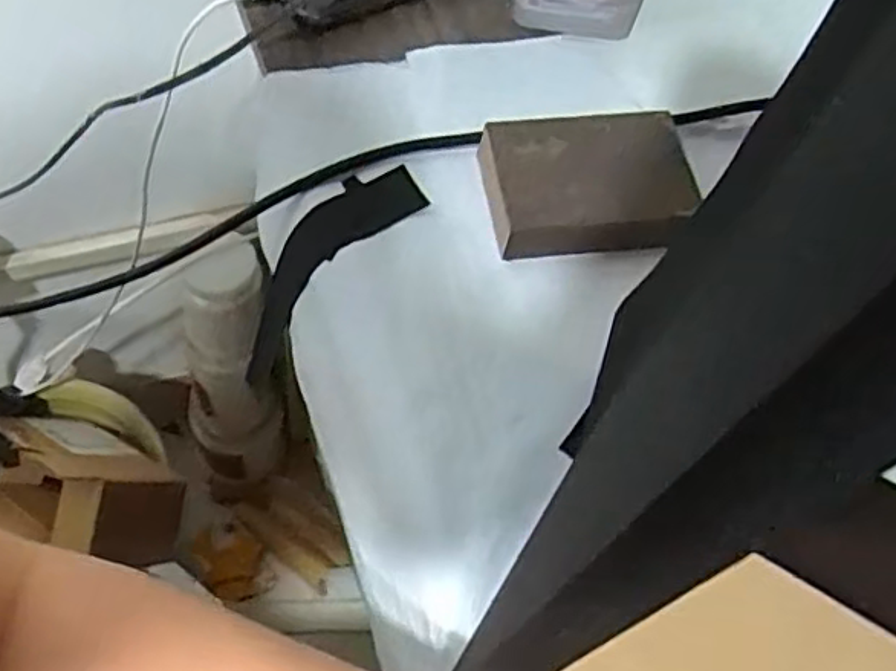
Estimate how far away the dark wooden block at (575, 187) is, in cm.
43.8
